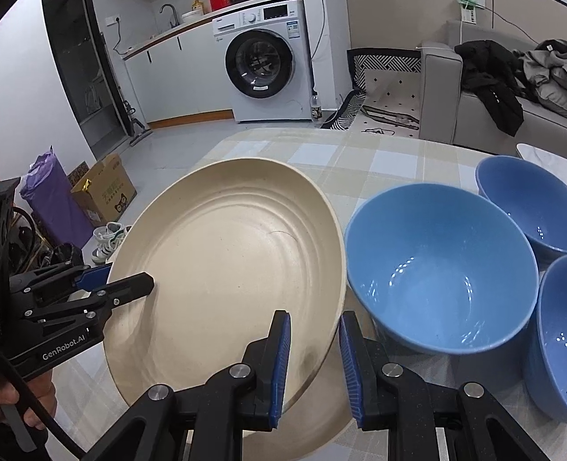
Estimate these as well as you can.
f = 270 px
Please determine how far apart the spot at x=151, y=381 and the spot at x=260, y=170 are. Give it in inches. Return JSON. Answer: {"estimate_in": 6.0}
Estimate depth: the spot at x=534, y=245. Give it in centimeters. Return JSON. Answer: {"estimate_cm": 18.3}
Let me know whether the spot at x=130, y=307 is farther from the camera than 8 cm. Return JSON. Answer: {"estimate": true}
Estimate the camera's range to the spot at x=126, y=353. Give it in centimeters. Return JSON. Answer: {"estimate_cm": 13.8}
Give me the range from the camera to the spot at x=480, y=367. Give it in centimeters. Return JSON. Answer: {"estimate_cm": 18.6}
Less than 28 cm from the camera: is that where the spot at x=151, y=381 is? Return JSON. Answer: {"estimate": true}
